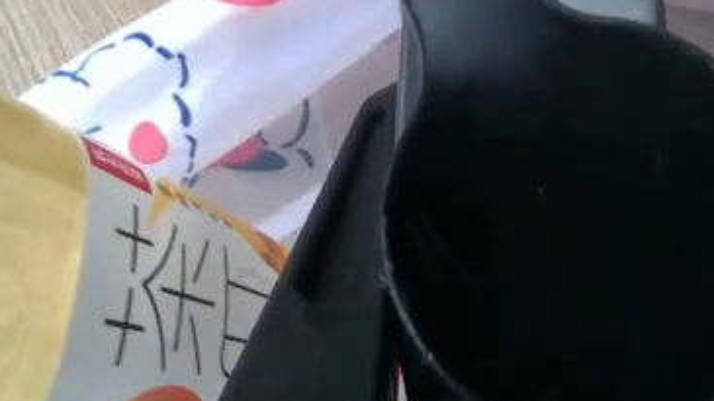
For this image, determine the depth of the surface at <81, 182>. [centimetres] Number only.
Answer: 10.5
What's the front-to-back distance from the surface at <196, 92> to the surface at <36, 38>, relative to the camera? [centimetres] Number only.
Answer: 12.6
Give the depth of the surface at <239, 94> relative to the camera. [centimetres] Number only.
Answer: 18.3
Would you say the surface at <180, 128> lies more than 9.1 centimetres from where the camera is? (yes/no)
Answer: Yes.
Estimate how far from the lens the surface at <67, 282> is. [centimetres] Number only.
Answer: 10.0
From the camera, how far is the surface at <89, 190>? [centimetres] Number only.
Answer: 10.6
